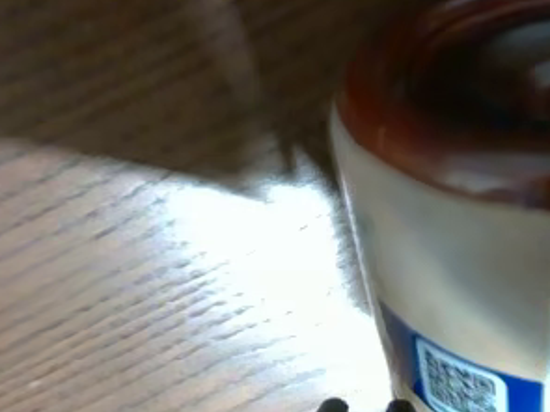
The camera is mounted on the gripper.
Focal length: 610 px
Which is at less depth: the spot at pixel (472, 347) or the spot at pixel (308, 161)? spot at pixel (472, 347)
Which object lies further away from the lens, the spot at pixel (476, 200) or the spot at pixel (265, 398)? spot at pixel (265, 398)
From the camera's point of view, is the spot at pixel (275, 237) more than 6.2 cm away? Yes
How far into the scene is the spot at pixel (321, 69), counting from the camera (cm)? 10.5
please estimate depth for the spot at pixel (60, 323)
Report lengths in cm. 12.6
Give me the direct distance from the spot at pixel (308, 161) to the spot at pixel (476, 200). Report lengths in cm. 5.8
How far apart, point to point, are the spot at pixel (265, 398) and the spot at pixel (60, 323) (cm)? 5.1
